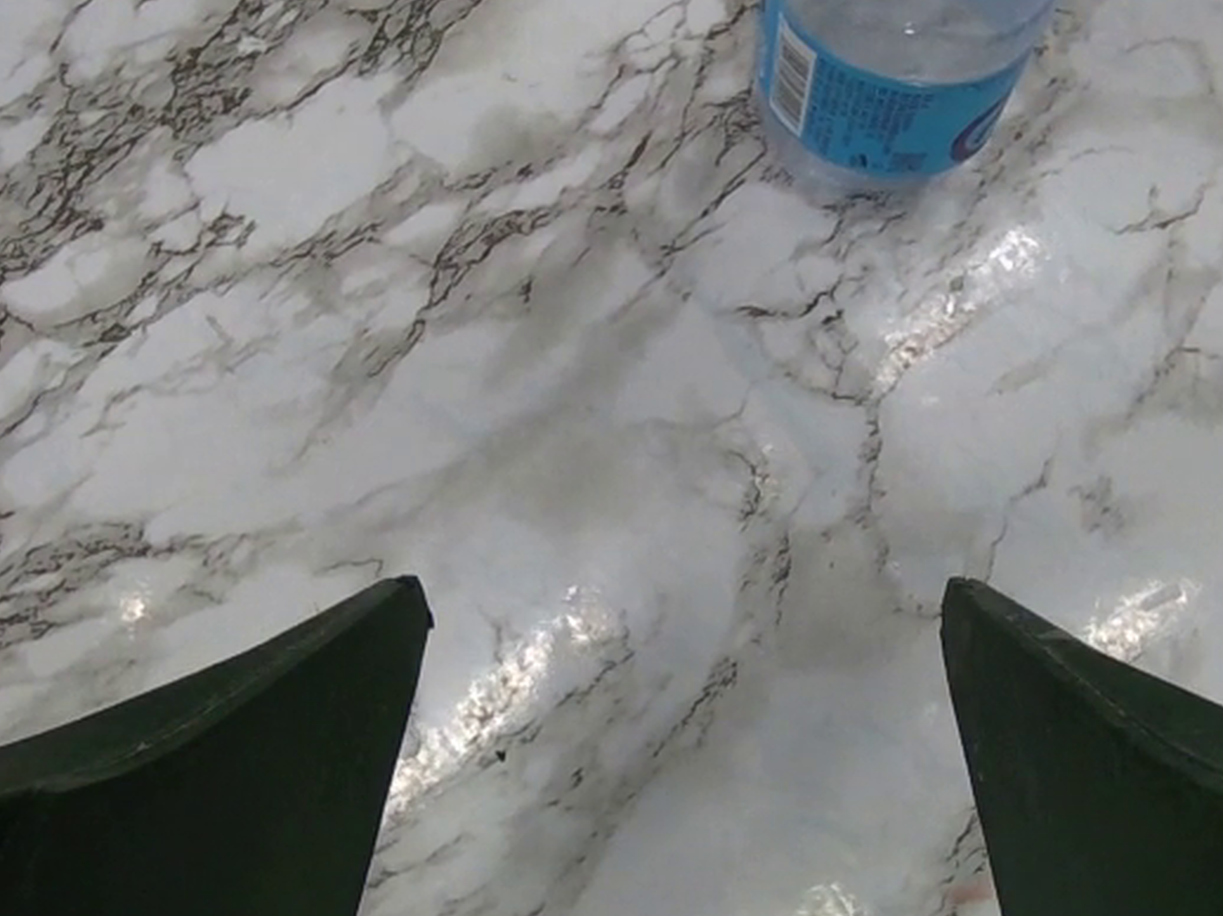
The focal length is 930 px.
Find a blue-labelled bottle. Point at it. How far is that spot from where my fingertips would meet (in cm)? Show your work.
Where the fingertips would meet: at (679, 602), depth ≈ 14.9 cm
Blue-labelled bottle: at (905, 15), depth ≈ 19.0 cm
Ahead = object depth − fingertip depth = 19.0 − 14.9 = 4.1 cm
Right of the fingertips ≈ 4.5 cm
Down from the fingertips ≈ -11.6 cm
Straight-line distance = √(ahead² + right² + down²) = √(4.1² + 4.5² + (-11.6)²) = 13.1 cm
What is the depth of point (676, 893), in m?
0.228
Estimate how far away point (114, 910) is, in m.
0.075
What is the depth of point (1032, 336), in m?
0.260
